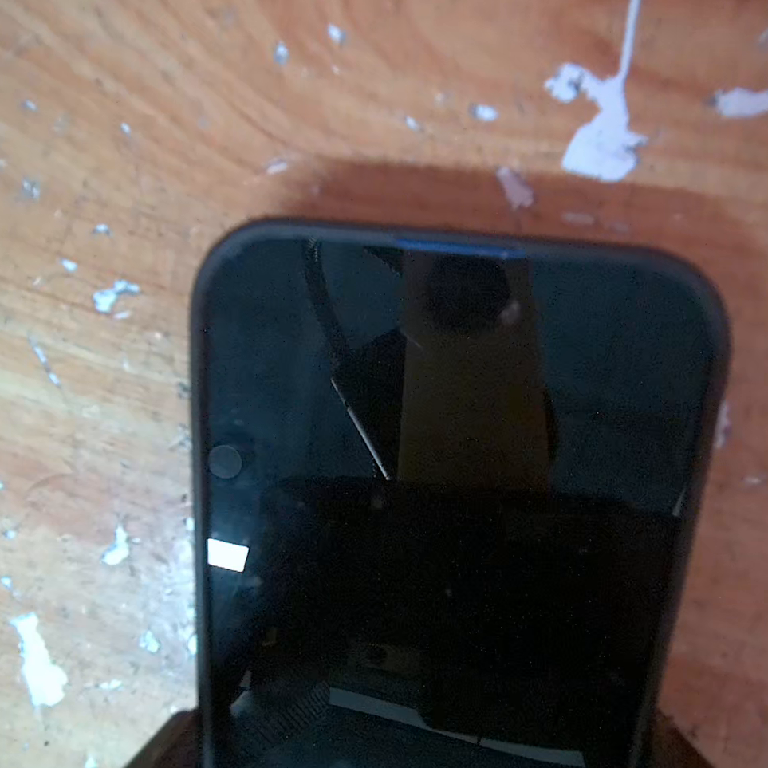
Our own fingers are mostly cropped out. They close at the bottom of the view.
Where does the phone at (466,667) sit laterally compared with the fingertips, in mm?
9 mm right
In the camera on the hand, the phone at (466,667) is how much up or down from the gripper center line, in mm?
16 mm up
